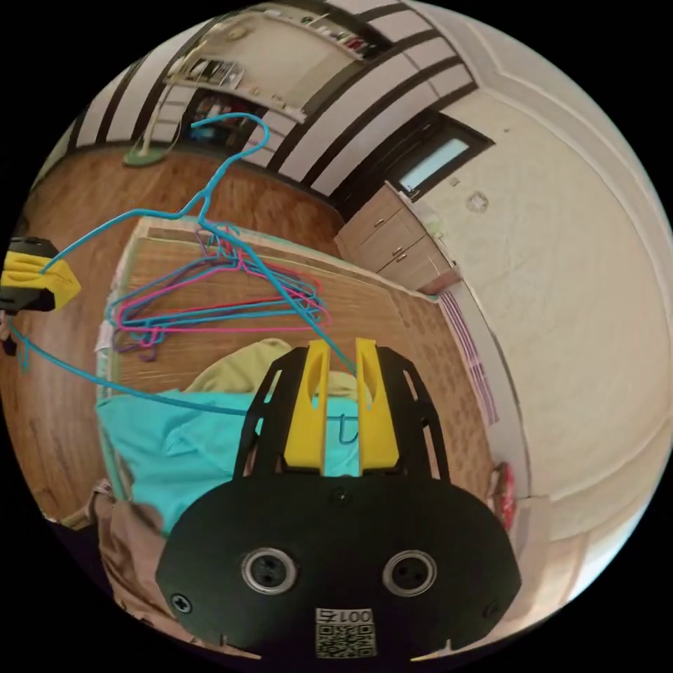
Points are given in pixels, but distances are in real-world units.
Judging from the image, how far is the spot at pixel <388, 238> from the spot at pixel <167, 366>?
Approx. 6.4 feet.
how far away is the spot at pixel <167, 366> from the camera in this shot
Approx. 0.8 feet.
What distance separates the spot at pixel <357, 240> from the spot at pixel <259, 184>?
Approx. 4.4 feet.
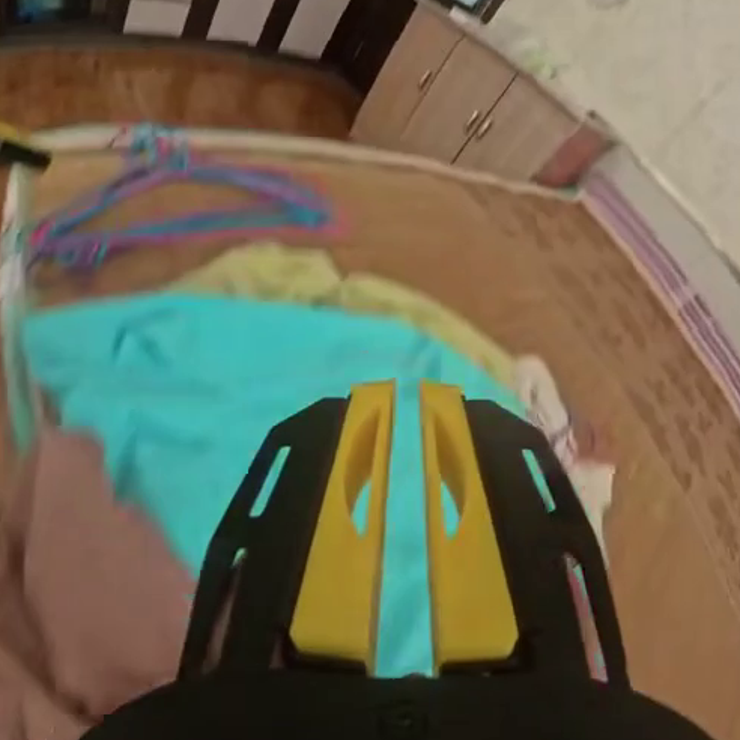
Judging from the image, how far is the spot at pixel <387, 32> from the spot at pixel <95, 232>?
Approx. 9.6 feet.
how far away is the spot at pixel <60, 369> from the camera in this shot
Approx. 1.1 feet.
What distance separates the spot at pixel <624, 582> from the spot at pixel <453, 321>?
Approx. 1.8 feet.
